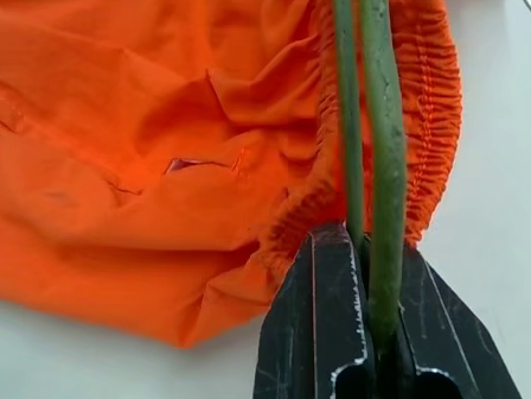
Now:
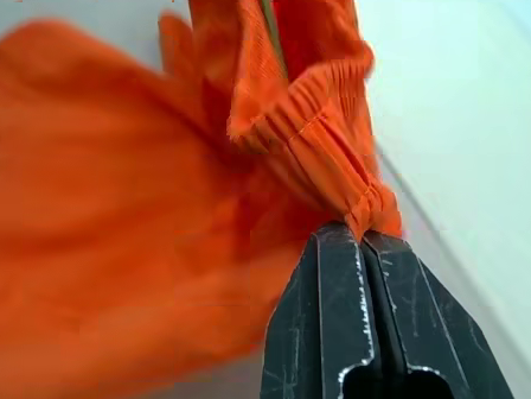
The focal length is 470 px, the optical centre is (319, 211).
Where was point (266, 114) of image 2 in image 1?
moved
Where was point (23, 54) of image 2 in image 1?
out of view
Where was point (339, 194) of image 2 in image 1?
moved
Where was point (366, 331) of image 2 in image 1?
on the gripper
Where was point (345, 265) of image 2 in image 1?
on the gripper
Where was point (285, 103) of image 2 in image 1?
moved
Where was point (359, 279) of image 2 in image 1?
on the gripper
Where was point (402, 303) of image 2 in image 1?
on the gripper
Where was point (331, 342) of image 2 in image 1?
on the gripper
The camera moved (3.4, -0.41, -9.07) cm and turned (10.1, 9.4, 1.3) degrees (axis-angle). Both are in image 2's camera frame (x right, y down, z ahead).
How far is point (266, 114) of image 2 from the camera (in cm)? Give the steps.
Match in image 1: it moved, so can't triangulate
Depth by eye ≈ 9.2 cm
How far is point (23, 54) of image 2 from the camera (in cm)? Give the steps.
Match in image 1: out of view, so can't triangulate
Depth by eye ≈ 23.6 cm
